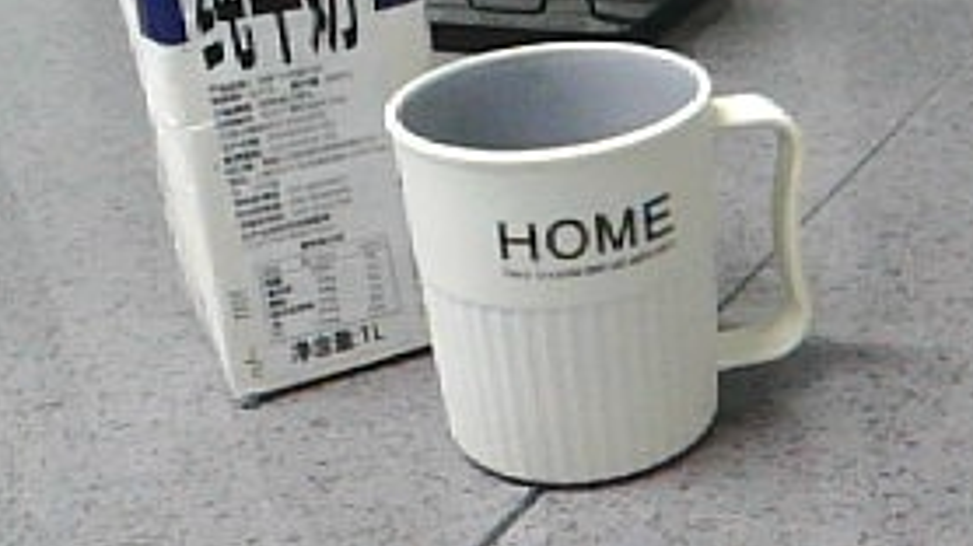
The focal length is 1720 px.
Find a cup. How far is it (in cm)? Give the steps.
Location: (579, 271)
Edge pixels: (575, 42), (660, 468)
Span in the image = sqrt((660 - 575)^2 + (468 - 42)^2) = 434 px
True span ≈ 11.5 cm
Depth = focal length * true span / span in the image = 1720 * 11.5 / 434 = 45.6 cm
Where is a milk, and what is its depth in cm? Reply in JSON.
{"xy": [253, 12], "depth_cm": 45.2}
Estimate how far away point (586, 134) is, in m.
0.46
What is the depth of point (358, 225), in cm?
49.3
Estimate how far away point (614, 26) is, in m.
0.78
